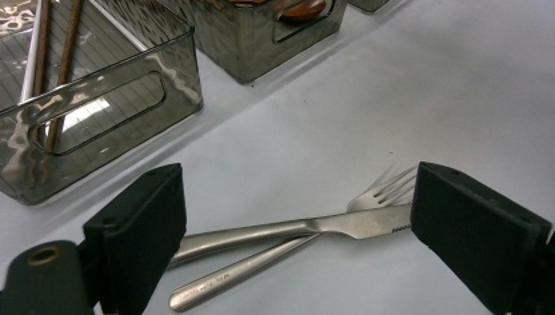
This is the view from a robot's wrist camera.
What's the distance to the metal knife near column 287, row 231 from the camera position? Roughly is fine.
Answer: About 192 mm.
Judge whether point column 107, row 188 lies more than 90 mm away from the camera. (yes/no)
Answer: yes
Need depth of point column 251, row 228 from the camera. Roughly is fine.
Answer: Depth: 194 mm.
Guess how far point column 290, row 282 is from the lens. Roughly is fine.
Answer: 183 mm from the camera.
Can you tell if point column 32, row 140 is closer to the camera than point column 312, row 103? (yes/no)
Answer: yes
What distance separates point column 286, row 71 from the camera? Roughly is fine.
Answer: It's 290 mm away.
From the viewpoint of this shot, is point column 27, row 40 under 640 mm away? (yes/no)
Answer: yes
